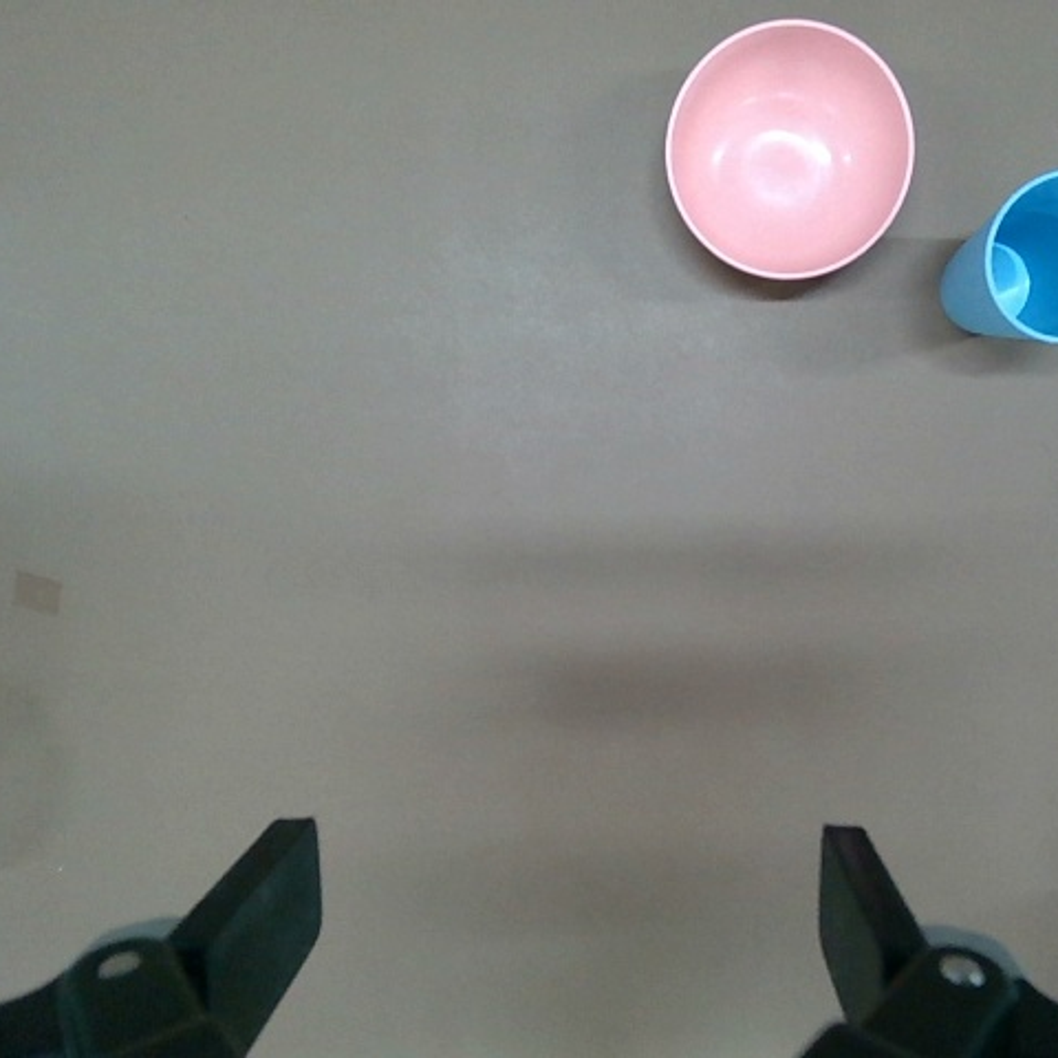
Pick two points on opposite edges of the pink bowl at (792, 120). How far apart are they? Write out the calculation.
Physical size ≈ 13.5 cm
Edges: (666, 149), (913, 149)
Size in the image = 913 - 666 = 247 px
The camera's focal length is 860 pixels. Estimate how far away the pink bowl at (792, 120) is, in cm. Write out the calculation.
Distance from the camera = focal length * physical size / size in the image = 860 * 13.5 / 247 = 47.0 cm
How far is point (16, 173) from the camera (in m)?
0.520
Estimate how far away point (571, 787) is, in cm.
56.9
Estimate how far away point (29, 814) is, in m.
0.576
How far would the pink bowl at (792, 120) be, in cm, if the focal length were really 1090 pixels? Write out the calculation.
Distance from the camera = focal length * physical size / size in the image = 1090 * 13.5 / 247 = 59.6 cm
